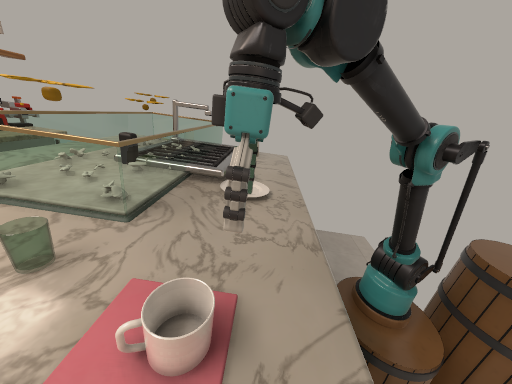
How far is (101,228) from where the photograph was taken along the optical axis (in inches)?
24.64

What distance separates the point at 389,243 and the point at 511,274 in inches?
13.57

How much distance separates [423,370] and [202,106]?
1853mm

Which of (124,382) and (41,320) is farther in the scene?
(41,320)

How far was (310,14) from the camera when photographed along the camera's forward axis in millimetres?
210

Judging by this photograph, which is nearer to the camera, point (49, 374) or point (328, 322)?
point (49, 374)

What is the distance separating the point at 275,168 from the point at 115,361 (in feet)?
4.60

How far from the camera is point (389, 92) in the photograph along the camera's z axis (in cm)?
32.3

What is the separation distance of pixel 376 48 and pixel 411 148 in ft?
0.91

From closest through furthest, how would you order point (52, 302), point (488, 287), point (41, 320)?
point (41, 320) < point (52, 302) < point (488, 287)

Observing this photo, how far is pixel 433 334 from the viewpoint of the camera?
27.71 inches

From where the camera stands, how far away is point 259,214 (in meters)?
0.84

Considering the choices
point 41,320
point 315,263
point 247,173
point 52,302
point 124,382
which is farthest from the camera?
point 315,263

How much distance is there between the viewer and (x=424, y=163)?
448 mm

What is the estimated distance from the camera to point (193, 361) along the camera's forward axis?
314 mm

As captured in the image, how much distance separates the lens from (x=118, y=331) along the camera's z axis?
11.54 inches

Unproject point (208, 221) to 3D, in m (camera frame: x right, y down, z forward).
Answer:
(-0.175, 0.109, 0.743)

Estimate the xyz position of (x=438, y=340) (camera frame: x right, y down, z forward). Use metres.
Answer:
(0.619, 0.504, 0.685)

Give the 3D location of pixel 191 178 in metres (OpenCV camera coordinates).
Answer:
(-0.364, -0.076, 1.139)

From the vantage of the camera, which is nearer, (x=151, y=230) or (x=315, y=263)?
(x=315, y=263)

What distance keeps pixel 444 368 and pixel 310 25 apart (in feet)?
3.84

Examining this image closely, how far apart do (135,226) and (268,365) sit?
550 millimetres

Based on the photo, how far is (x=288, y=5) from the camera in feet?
0.64
